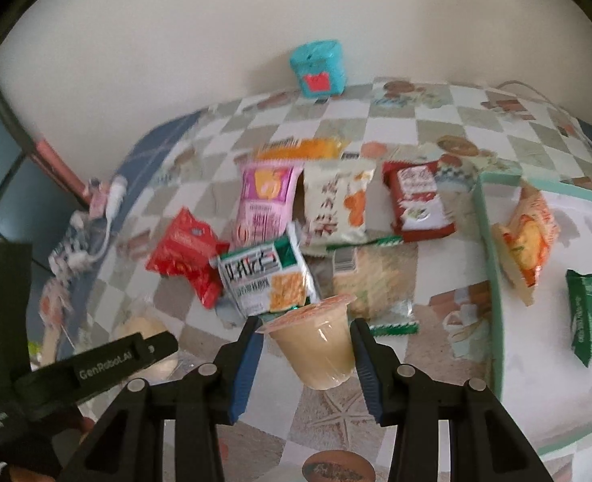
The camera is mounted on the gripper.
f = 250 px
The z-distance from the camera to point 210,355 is 191 millimeters.
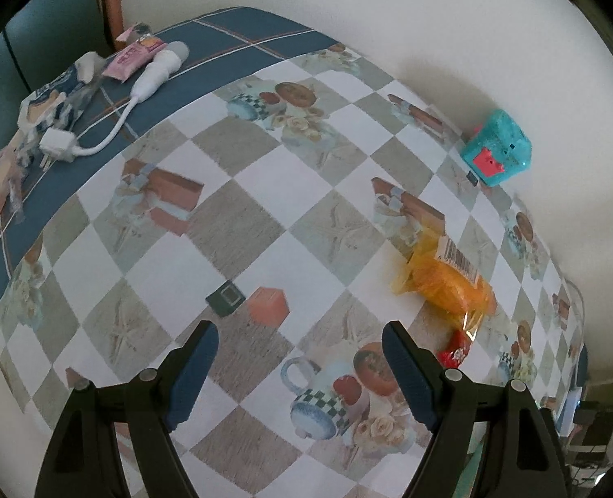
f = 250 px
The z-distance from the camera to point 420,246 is 188 millimeters.
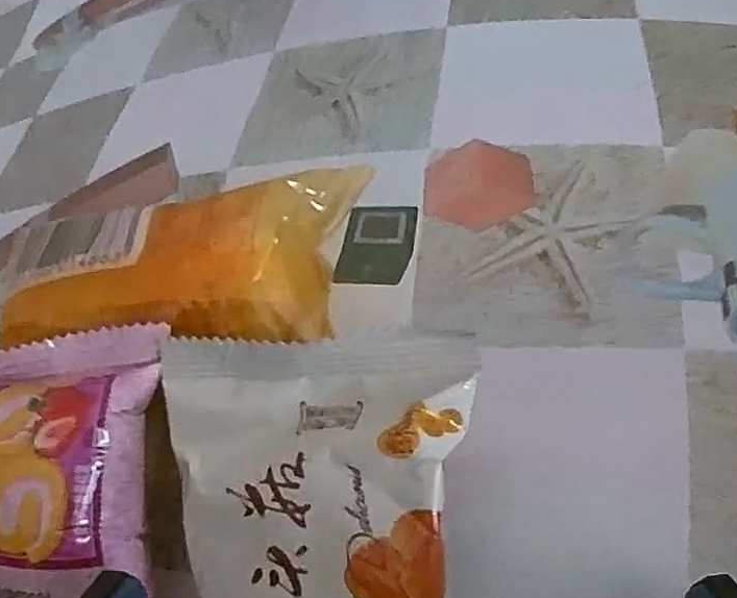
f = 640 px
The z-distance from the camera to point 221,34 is 252 millimeters.
